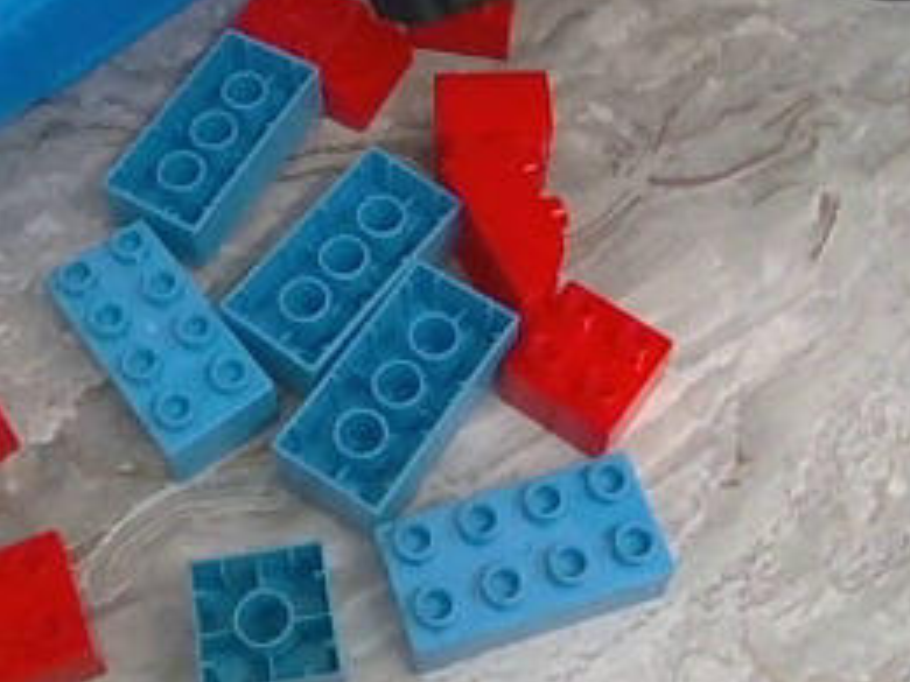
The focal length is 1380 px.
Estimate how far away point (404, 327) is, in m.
0.36
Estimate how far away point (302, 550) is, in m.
0.32
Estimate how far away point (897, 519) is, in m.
0.34
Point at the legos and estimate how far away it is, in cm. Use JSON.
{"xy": [344, 264], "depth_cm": 36.8}
